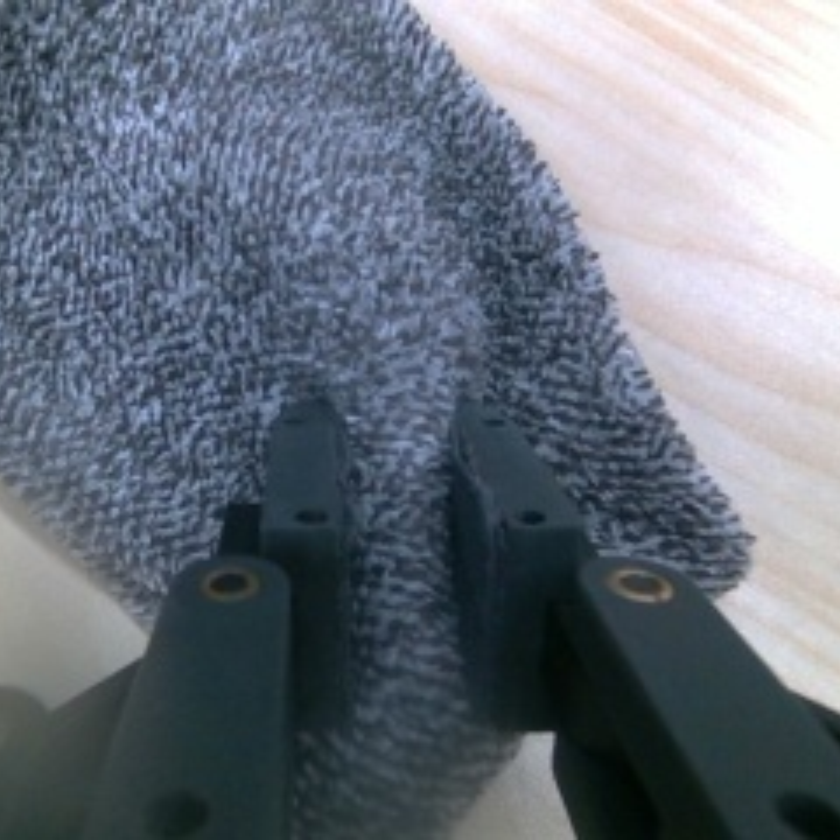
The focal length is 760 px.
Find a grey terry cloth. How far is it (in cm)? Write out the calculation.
Position in the image: (159, 218)
Edges: (41, 517), (496, 112)
Span in the image = √((496 - 41)² + (517 - 112)²) = 609 px
Actual span ≈ 9.6 cm
Depth = focal length × actual span / span in the image = 760 × 9.6 / 609 = 12.0 cm
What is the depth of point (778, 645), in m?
0.122
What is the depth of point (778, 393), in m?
0.134
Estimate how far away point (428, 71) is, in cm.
13.2
